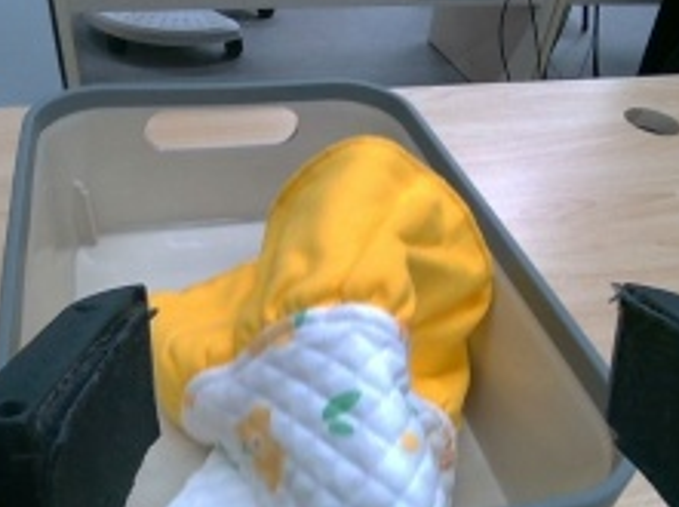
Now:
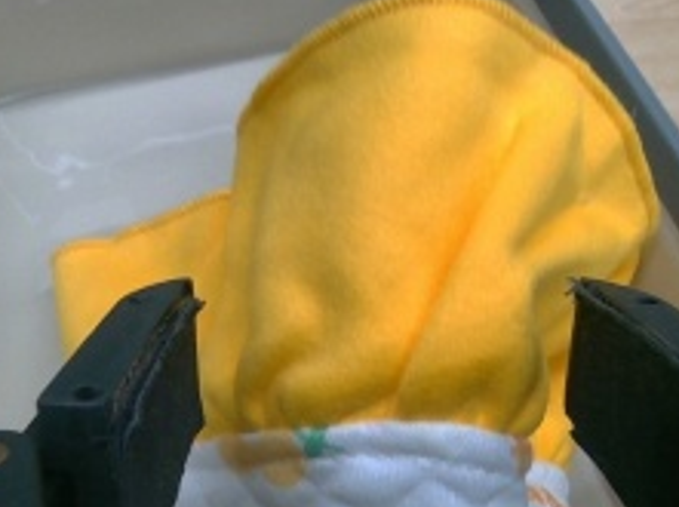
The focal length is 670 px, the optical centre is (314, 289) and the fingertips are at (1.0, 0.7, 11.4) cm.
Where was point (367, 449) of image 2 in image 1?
[325, 318]
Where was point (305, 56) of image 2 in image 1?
[307, 170]
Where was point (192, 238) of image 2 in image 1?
[232, 286]
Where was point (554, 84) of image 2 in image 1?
[426, 185]
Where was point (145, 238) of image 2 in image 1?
[202, 289]
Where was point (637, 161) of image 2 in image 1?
[474, 231]
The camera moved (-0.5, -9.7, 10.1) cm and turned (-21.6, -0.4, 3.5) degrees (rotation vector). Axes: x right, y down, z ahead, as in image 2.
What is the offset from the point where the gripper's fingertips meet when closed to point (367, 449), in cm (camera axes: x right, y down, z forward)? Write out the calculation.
In image 1: (325, 318)
Lens distortion: small
Corrected for the turn = (325, 318) rotated by (21.6, 0.4, -3.5) degrees = (324, 56)
Shift in y = 56 - 449 = -393 px
Pixels from centre = 56 - 289 = -233 px
Depth = (focal length · move down - pixels from centre · move ahead) / shift = (670 · (-9.7) - (-233) · 10.1) / (-393) = (-6499 - (-2353.3)) / (-393) = -4145.7 / (-393) = 10.5 cm
Right of the camera = (x - centre x) · depth / focal length = (367 - 314) · 10.5 / 670 = 0.8 cm
Down from the camera = (y - centre y) · depth / focal length = (449 - 289) · 10.5 / 670 = 2.5 cm
From the fingertips = (right, down, depth) - fingertips = (0.8, 2.5, 10.5) - (1.0, 0.7, 11.4) = (-0.2, 1.8, -0.9) cm
Between the fingers? maybe
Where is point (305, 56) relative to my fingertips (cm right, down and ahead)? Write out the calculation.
In image 1: (307, 170)
Lens distortion: small
Corrected for the turn = (307, 170) rotated by (21.6, 0.4, -3.5) degrees = (294, -123)
Shift in y = -123 - 56 = -179 px
Pixels from centre = -123 - 289 = -412 px
Depth = (focal length · move down - pixels from centre · move ahead) / shift = (670 · (-9.7) - (-412) · 10.1) / (-179) = (-6499 - (-4161.2)) / (-179) = -2337.8 / (-179) = 13.1 cm
Right of the camera = (x - centre x) · depth / focal length = (305 - 314) · 13.1 / 670 = -0.2 cm
Down from the camera = (y - centre y) · depth / focal length = (56 - 289) · 13.1 / 670 = -4.6 cm
From the fingertips = (right, down, depth) - fingertips = (-0.2, -4.6, 13.1) - (1.0, 0.7, 11.4) = (-1.2, -5.3, 1.7) cm
Between the fingers? no
